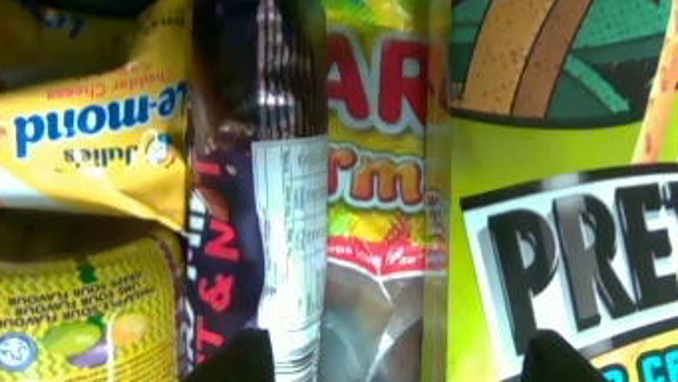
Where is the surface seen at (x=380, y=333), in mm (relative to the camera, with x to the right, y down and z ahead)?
(11, 34, 161)

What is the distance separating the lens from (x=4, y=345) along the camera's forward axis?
0.409 feet

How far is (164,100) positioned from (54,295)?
42mm

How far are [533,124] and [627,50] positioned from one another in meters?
0.023

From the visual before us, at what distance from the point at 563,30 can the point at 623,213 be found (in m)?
0.037

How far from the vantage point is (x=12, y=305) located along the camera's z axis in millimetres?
124

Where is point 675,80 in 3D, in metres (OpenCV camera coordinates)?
(0.064, -0.021, 0.117)

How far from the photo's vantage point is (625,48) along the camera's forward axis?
116mm

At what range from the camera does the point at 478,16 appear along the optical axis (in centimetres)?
11.5

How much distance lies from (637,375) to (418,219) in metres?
0.056

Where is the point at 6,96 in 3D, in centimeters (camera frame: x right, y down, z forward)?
(-6.4, -1.8, 12.8)

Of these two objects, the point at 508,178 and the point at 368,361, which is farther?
the point at 368,361

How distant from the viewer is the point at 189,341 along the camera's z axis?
0.462ft

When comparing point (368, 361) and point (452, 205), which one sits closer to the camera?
point (452, 205)

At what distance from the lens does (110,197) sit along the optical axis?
0.441ft

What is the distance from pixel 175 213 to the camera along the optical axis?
14.0 cm

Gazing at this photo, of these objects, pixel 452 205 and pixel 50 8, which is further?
pixel 50 8

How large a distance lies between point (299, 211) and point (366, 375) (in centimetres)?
5.0

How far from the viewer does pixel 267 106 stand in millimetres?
129

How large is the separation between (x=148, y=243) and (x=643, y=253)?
0.099 meters

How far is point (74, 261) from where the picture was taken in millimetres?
128
